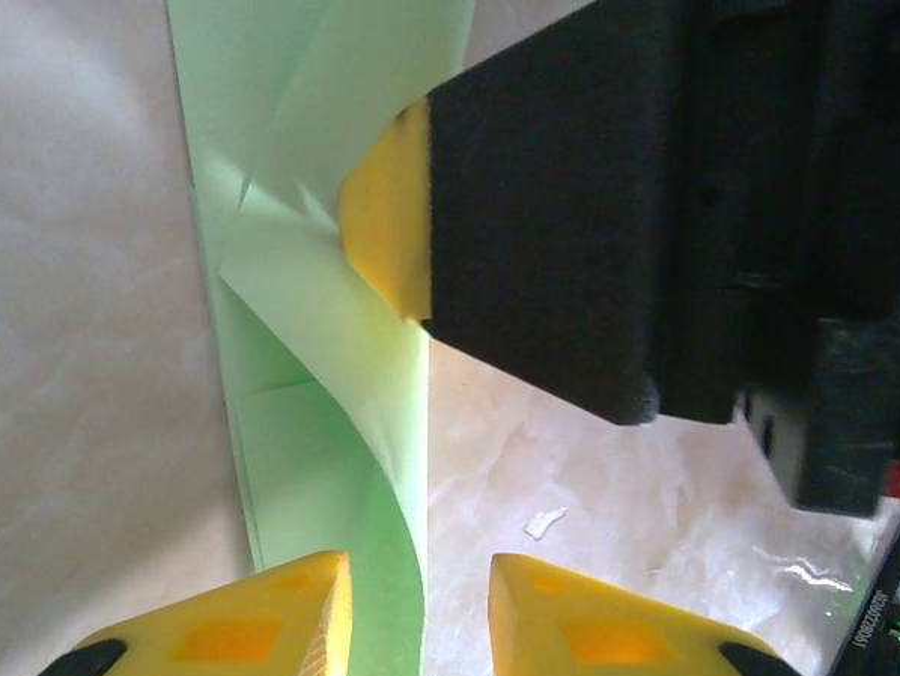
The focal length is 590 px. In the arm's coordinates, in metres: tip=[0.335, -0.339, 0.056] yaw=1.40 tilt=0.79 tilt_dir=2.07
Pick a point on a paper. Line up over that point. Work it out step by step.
Paper: at (294, 86)
Going straight down, the gripper lands at: (308, 530)
Error right in the image ~ -0.005 m
Error up in the image ~ 0.090 m
Image right, in the arm's axes = (cos(yaw), sin(yaw)) = (cos(1.40), sin(1.40)) = (0.170, 0.985)
Image up, in the arm's axes = (-sin(yaw), cos(yaw)) = (-0.985, 0.170)
Move = error right * image right + error up * image up = -0.005 * (0.170, 0.985) + 0.090 * (-0.985, 0.170) = (-0.089, 0.010) m
Goal = tip + move = (0.335, -0.339) + (-0.089, 0.010) = (0.246, -0.329) m
Distance to move = sqrt((-0.089)**2 + 0.010**2) = 0.090 m
Lined up before the move (within 0.02 m)? 0.090 >= 0.02, so no
